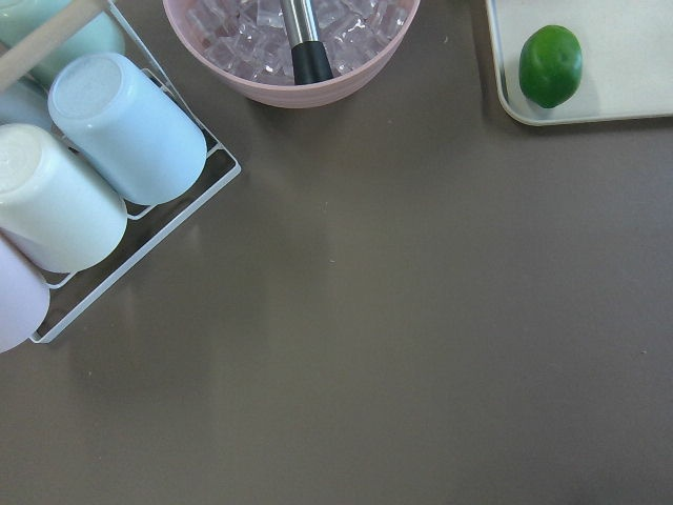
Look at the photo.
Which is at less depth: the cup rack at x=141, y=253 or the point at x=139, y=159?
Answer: The nearer one is the point at x=139, y=159.
